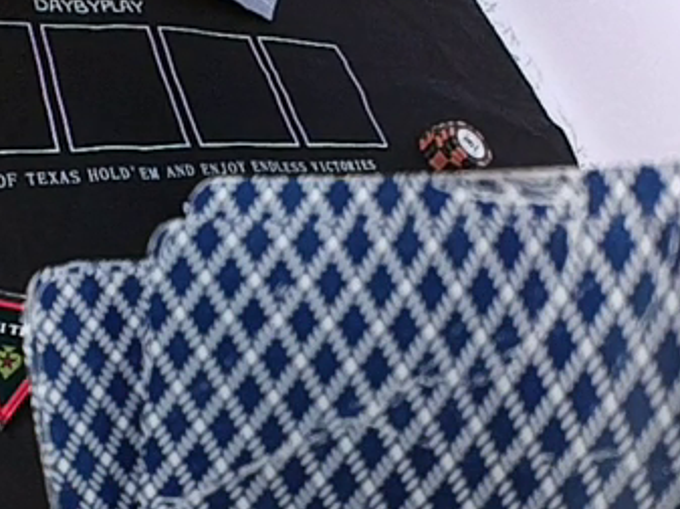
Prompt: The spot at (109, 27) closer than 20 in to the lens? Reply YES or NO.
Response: YES

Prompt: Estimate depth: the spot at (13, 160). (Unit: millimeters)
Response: Depth: 309 mm.

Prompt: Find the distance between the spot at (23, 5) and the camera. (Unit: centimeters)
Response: The camera is 35.9 cm from the spot at (23, 5).

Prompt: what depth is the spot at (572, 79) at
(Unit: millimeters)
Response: Looks like 674 mm.

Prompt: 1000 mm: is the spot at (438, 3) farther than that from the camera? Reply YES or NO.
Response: NO

